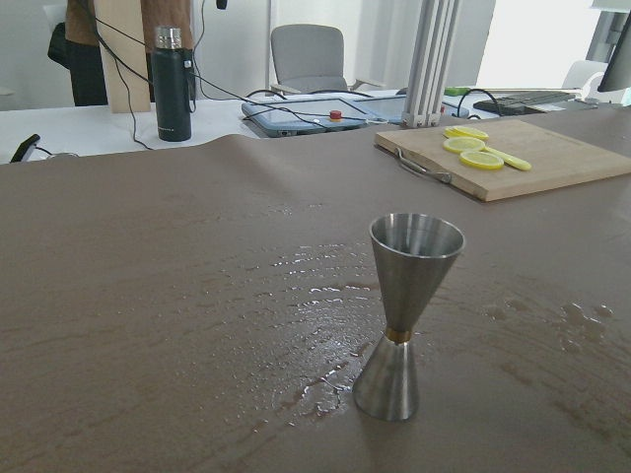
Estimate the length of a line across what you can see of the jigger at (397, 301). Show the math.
Physical size ≈ 12.3 cm
Edges: (365, 412), (423, 215)
Size in the image = √((423 - 365)² + (412 - 215)²) = 205 px
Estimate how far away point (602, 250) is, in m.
0.47
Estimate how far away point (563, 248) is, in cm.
46.8
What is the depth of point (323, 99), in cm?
127.8
